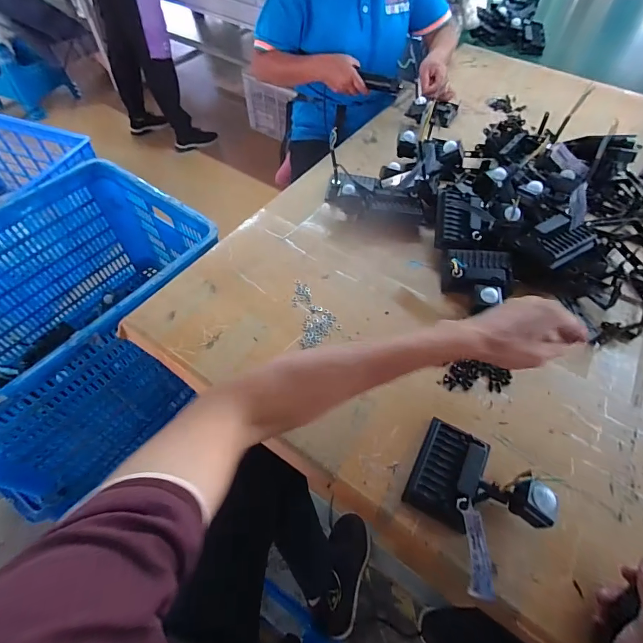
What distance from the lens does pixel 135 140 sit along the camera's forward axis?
90.78 inches

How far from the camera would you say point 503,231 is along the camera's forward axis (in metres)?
0.621

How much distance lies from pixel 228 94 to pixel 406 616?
2775mm

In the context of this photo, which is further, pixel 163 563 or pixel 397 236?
pixel 397 236

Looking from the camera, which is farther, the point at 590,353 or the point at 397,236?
the point at 397,236

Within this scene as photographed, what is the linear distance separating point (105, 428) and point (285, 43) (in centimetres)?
102.3

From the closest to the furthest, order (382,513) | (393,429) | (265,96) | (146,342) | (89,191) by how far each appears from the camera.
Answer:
(382,513) → (393,429) → (146,342) → (89,191) → (265,96)

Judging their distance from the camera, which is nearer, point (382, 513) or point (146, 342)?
point (382, 513)

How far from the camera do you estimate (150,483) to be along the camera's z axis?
0.247 m

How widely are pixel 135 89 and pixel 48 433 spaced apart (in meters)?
2.094

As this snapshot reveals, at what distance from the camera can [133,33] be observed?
5.698 feet

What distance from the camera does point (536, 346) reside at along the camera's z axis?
14.99 inches

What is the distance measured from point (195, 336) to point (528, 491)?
1.476 ft

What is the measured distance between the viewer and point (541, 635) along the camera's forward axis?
1.215 ft

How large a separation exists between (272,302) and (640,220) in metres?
0.676

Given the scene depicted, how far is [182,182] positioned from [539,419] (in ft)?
8.174

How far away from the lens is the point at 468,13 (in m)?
1.095

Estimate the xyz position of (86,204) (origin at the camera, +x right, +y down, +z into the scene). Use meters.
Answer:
(-0.583, -0.291, 0.933)

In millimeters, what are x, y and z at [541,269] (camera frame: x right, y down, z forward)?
(346, -82, 593)

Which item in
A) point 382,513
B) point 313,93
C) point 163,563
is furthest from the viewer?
point 313,93

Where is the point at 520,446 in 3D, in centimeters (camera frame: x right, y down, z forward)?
(24.9, 15.7, 47.1)

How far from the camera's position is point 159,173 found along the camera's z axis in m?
2.443

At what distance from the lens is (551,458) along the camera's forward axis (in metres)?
0.463
